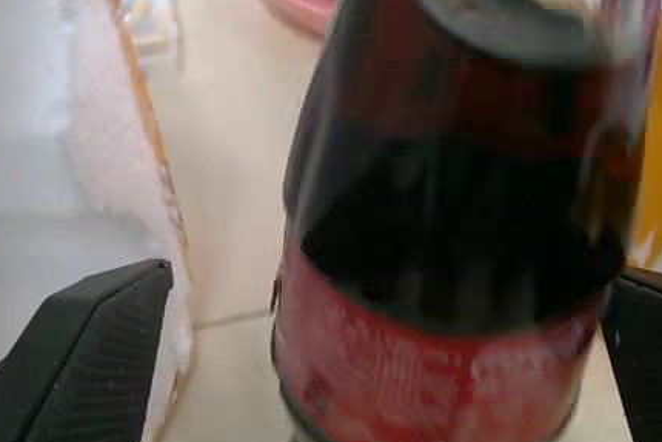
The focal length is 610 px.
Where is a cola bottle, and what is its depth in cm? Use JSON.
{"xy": [428, 296], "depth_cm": 7.8}
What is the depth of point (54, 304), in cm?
7.6
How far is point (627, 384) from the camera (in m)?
0.087
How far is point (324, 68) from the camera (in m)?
0.081
